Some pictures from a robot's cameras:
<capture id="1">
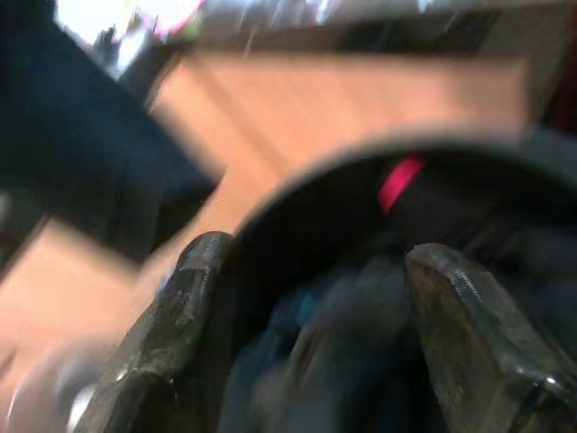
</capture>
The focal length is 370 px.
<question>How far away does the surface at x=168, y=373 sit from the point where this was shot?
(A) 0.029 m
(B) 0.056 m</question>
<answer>(B)</answer>
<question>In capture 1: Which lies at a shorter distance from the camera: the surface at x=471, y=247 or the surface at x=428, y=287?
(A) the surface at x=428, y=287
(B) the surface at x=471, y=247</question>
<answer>(A)</answer>
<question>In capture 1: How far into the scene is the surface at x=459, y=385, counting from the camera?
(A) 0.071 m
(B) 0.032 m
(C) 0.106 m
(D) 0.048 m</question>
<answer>(A)</answer>
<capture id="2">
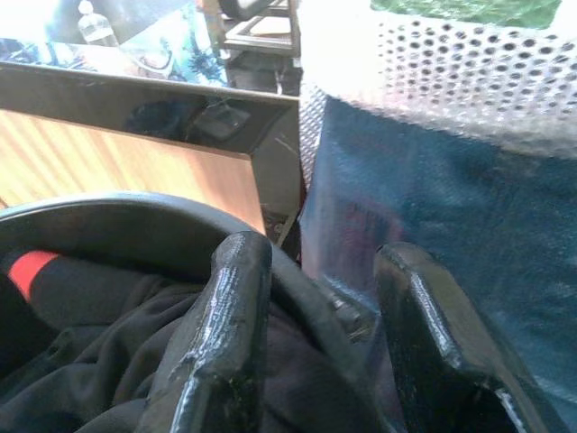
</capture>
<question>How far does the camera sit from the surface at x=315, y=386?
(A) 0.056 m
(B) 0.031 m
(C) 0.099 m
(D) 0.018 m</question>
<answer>(C)</answer>
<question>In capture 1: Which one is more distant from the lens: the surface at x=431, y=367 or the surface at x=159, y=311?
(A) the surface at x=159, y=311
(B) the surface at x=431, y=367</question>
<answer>(B)</answer>
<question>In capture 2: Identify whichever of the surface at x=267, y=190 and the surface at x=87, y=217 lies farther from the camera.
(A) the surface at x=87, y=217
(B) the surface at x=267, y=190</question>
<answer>(B)</answer>
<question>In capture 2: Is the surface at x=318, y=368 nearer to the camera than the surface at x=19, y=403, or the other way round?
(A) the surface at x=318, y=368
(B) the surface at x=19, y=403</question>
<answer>(A)</answer>
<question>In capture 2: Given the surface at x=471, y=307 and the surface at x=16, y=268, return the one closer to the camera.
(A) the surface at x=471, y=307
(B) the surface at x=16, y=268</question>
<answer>(A)</answer>
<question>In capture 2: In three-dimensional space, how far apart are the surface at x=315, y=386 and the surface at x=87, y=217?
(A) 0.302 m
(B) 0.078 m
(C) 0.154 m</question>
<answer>(C)</answer>
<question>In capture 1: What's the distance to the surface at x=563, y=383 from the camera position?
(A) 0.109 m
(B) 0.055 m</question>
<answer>(B)</answer>
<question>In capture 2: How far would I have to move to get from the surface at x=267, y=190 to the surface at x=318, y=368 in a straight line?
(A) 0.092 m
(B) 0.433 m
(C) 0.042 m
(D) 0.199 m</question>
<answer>(B)</answer>
